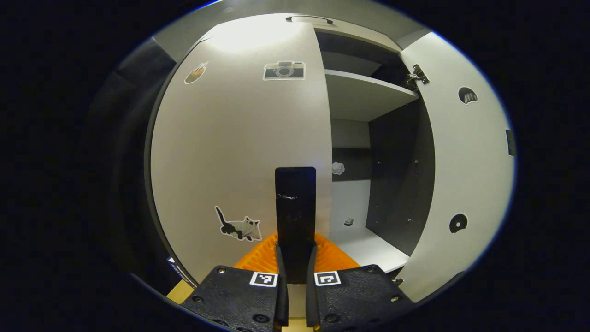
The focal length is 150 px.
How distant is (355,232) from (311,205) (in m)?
0.484

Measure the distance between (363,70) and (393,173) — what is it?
385 millimetres

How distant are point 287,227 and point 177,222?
0.514ft

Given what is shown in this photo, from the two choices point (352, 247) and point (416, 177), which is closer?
point (416, 177)

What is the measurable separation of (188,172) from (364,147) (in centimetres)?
51.4

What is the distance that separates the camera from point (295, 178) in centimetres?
10.7

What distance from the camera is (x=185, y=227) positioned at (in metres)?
0.140

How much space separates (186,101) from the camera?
13.3 cm

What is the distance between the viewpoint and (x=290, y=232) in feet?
0.354

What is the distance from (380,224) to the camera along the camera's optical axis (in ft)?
1.346

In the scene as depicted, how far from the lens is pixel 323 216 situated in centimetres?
14.7

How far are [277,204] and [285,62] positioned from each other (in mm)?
185

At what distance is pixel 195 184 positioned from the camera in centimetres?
13.9

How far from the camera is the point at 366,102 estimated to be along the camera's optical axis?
1.001 feet

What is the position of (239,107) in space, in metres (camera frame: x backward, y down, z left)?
(-0.139, -0.075, 0.059)

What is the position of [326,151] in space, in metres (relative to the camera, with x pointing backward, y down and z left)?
(-0.145, -0.020, -0.032)

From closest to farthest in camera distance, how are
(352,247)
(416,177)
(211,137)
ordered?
(211,137) → (416,177) → (352,247)

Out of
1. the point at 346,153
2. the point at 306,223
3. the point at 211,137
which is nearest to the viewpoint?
the point at 306,223

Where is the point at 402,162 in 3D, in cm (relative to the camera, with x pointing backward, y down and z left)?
(-32.2, -2.1, -29.2)

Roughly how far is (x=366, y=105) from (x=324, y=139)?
29.0cm

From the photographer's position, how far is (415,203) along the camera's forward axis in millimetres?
263

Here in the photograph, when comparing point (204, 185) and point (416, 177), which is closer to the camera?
point (204, 185)

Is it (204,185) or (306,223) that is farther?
(204,185)
